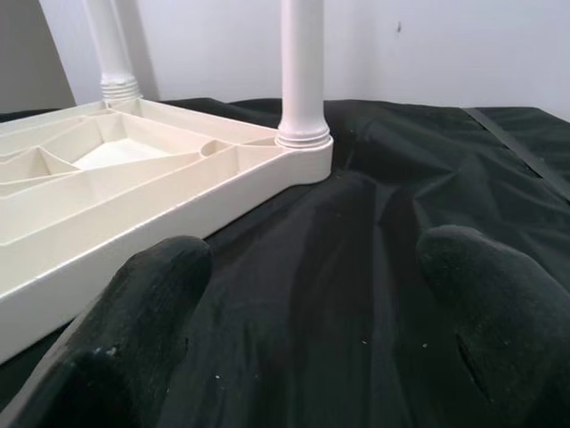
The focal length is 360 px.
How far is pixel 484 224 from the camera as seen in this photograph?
22.8cm

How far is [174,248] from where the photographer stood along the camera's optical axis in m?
0.084

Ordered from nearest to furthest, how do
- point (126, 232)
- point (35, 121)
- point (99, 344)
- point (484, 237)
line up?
point (99, 344) < point (484, 237) < point (126, 232) < point (35, 121)

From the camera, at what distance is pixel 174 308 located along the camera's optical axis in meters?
0.075

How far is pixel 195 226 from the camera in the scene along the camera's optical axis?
22.5 centimetres

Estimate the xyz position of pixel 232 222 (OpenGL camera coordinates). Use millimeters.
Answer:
(-37, -9, -252)

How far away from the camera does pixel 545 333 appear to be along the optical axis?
0.199 feet

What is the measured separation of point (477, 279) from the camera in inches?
2.95

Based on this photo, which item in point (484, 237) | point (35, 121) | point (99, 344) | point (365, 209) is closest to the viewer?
point (99, 344)

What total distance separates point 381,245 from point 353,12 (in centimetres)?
36.4

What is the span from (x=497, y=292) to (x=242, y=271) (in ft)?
0.488

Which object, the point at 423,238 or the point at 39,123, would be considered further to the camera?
the point at 39,123

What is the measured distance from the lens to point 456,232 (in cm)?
9.1

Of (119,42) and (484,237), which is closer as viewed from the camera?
(484,237)

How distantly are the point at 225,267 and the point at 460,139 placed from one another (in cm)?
29.3

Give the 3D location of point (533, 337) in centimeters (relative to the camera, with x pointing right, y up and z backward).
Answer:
(4.2, -2.2, -6.1)

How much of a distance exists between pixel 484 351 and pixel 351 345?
9.2 cm

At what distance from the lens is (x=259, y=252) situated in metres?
0.218

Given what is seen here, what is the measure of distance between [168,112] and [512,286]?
41.4cm

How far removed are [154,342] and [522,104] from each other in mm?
528

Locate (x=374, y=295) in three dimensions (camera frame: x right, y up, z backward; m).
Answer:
(0.045, -0.044, -0.182)

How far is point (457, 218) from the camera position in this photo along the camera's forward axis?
0.776 ft

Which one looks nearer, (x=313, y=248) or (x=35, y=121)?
(x=313, y=248)
